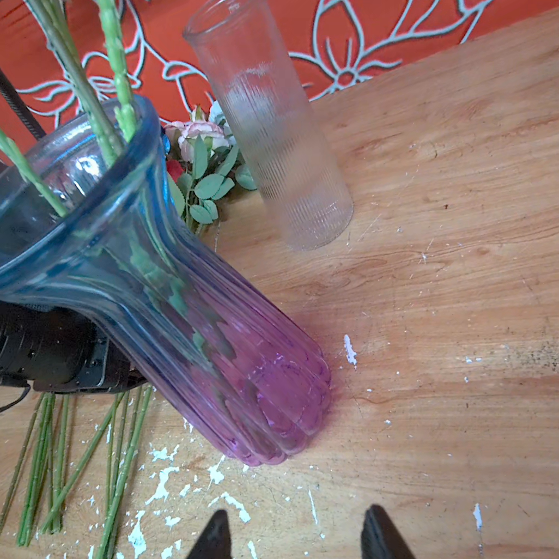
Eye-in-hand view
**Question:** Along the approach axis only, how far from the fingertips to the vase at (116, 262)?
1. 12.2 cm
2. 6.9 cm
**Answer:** 2.

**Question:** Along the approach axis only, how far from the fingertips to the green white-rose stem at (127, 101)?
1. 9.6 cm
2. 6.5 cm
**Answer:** 1.

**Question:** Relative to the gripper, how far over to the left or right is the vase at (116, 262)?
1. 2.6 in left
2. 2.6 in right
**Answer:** 1.

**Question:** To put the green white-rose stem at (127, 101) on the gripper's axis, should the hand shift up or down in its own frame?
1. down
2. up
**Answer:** 2.

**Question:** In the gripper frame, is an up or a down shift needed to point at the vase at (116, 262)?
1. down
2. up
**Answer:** 2.

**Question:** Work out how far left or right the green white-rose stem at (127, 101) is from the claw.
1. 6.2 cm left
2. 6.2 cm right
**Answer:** 1.

